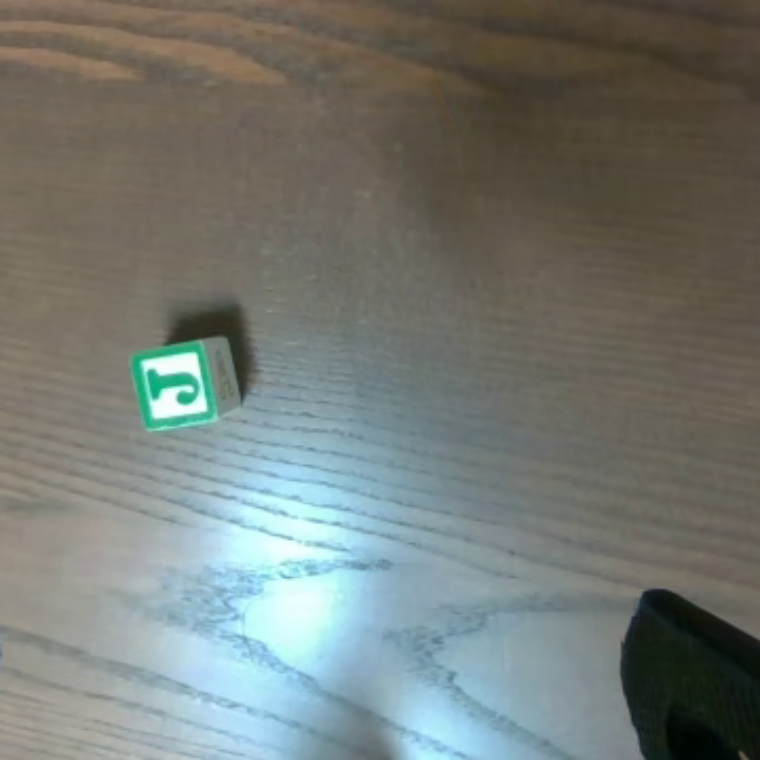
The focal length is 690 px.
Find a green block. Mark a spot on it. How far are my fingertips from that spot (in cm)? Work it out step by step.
Where the fingertips would meet: pixel (295, 624), depth ≈ 9.5 cm
Green block: pixel (182, 372), depth ≈ 24.6 cm
Ahead = object depth − fingertip depth = 24.6 − 9.5 = 15.1 cm
Right of the fingertips ≈ -4.2 cm
Down from the fingertips ≈ -3.7 cm
Distance = √(ahead² + right² + down²) = √(15.1² + (-4.2)² + (-3.7)²) = 16.1 cm
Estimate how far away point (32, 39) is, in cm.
27.9
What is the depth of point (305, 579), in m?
0.281
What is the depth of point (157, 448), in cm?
28.8
